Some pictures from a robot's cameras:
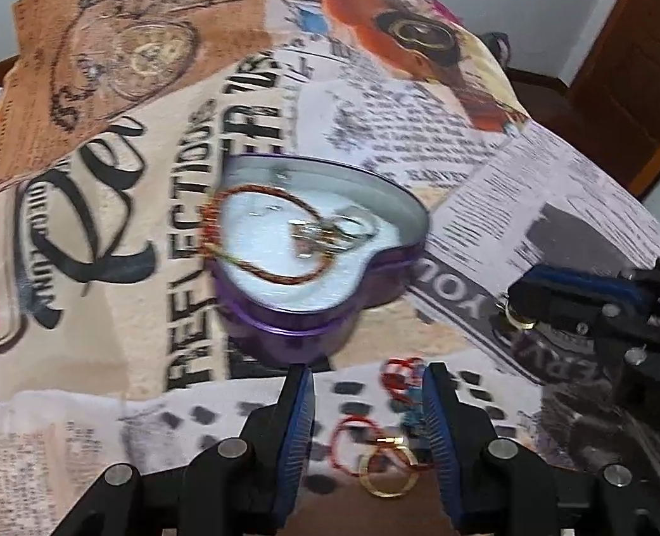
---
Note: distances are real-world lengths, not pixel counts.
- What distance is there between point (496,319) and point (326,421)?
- About 9.6 centimetres
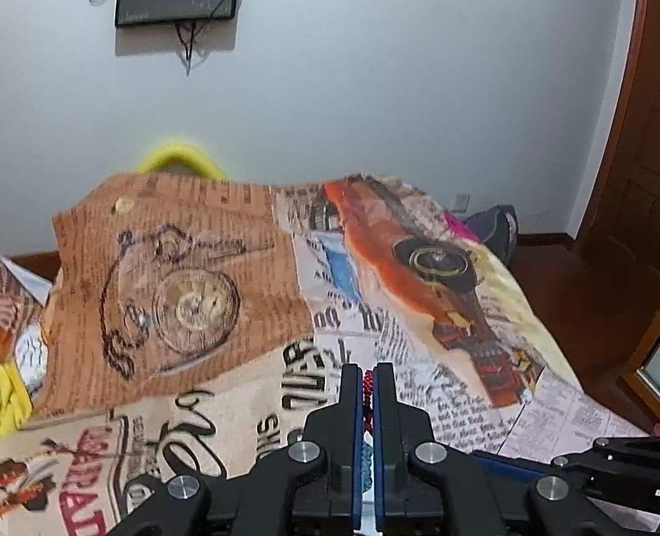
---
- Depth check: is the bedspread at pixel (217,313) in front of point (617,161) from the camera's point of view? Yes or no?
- Yes
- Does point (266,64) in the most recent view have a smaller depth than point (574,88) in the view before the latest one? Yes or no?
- Yes
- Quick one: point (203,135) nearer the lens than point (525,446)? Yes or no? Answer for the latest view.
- No
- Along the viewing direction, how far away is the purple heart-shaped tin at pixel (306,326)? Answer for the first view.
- About 13.0 centimetres
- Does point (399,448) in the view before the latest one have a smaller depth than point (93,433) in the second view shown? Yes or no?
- Yes
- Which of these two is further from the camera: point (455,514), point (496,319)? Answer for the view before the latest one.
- Point (496,319)
